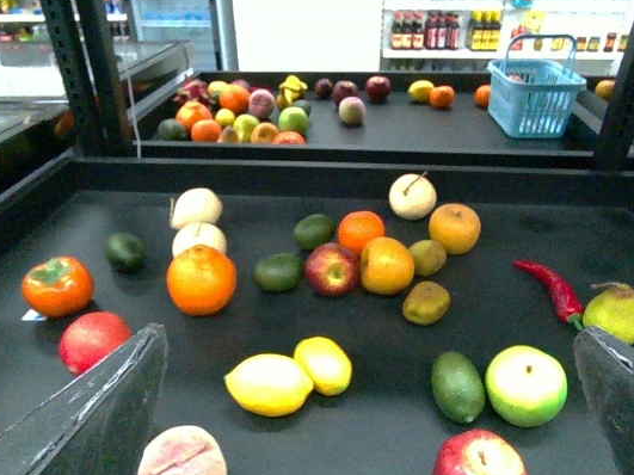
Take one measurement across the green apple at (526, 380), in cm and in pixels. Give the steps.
Physical span ≈ 8.9 cm
Endpoints: (526, 345), (526, 427)
Span in pixels = 427 − 345 = 82 px
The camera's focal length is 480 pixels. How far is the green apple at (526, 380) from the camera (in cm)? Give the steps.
Depth = focal length × physical span ÷ span in pixels = 480 × 8.9 ÷ 82 = 52.1 cm
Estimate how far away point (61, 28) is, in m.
0.964
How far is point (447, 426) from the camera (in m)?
0.521
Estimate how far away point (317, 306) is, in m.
0.708
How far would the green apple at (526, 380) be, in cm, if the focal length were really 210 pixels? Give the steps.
Depth = focal length × physical span ÷ span in pixels = 210 × 8.9 ÷ 82 = 22.8 cm
